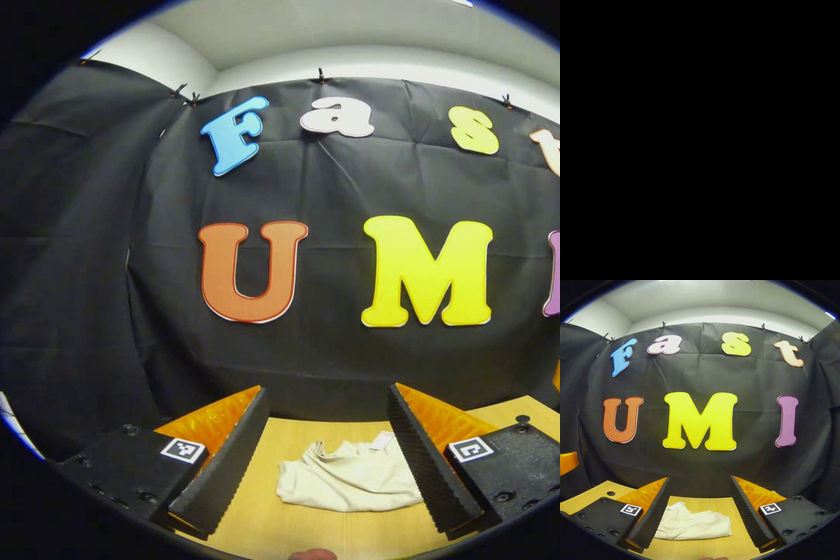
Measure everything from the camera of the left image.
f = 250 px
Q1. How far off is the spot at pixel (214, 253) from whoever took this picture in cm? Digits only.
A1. 69.0

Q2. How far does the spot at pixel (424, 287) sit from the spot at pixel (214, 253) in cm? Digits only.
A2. 57.8

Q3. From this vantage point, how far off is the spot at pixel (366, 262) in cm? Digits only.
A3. 60.3

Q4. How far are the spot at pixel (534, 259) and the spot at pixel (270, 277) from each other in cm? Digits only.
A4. 77.9

